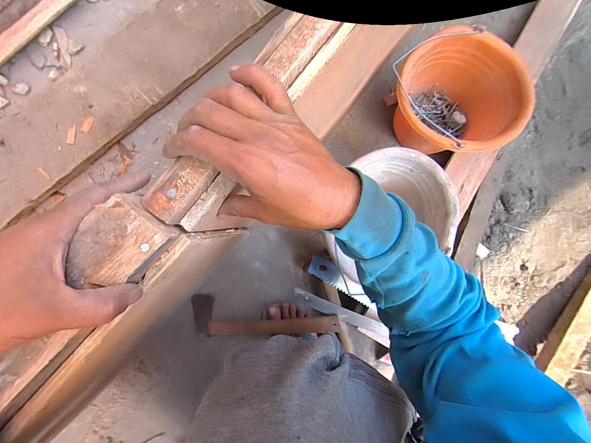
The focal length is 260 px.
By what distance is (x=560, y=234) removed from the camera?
0.641 meters

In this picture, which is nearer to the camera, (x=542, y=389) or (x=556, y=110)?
(x=542, y=389)

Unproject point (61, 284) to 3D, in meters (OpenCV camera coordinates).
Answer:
(-0.149, 0.040, 0.163)

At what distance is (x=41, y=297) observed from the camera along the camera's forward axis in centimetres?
15.4

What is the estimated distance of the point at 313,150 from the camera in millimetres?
199

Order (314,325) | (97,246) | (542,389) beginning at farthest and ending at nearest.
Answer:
(314,325)
(542,389)
(97,246)

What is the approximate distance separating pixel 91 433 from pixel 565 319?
1125 millimetres

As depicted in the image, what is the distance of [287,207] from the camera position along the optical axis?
188mm

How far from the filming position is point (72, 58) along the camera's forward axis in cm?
61.2

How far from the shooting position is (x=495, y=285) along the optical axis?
647 mm

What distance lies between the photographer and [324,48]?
0.220m

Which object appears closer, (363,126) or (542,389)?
(542,389)

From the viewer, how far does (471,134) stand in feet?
1.936

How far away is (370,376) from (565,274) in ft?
2.115

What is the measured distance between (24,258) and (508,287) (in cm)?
86.3

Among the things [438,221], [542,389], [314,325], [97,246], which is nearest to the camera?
[97,246]

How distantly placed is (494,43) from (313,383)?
67.3 cm

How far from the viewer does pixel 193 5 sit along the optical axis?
1.948 ft

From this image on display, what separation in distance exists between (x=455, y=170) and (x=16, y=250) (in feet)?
2.353

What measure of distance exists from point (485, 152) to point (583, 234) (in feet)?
1.057

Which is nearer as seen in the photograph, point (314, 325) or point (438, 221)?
point (438, 221)

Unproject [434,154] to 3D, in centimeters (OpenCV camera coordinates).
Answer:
(34.3, -16.6, 63.6)

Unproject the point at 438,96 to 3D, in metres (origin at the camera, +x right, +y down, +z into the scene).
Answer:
(0.355, -0.310, 0.638)
